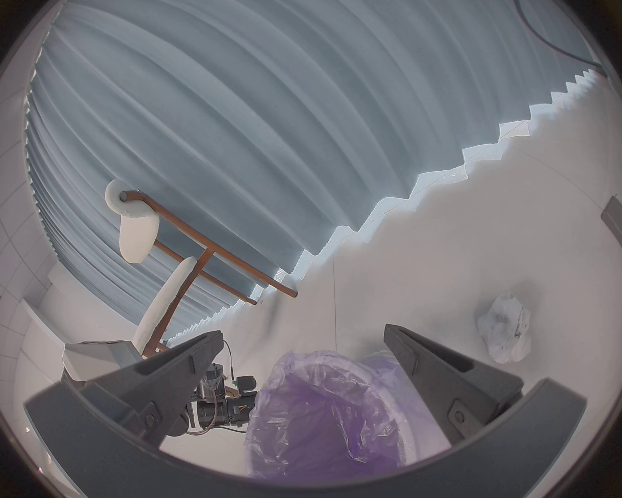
Figure out whether the point at 157,179 or the point at 174,332 is nearer the camera.
the point at 157,179
between the point at 359,91 and the point at 291,254 which is further from camera
the point at 291,254
I'd like to know which is nearer the camera: the point at 233,213 or the point at 307,148.
the point at 307,148
Not the pixel distance, the real one: how far is the point at 359,91 from the point at 233,213? Give it in metres.
0.602 m
Can you tell how far the point at 379,312 is from the camera? Give it in metres.
0.426 m
